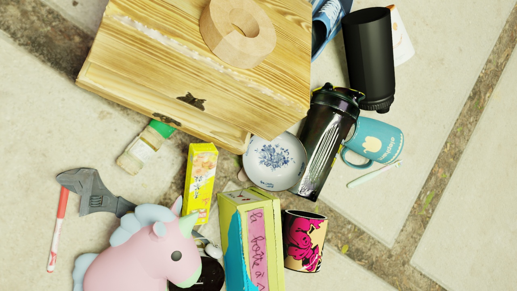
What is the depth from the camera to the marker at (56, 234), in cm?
56.3
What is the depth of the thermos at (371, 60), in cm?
71.6
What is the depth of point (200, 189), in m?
0.59
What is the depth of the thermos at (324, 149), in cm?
70.3
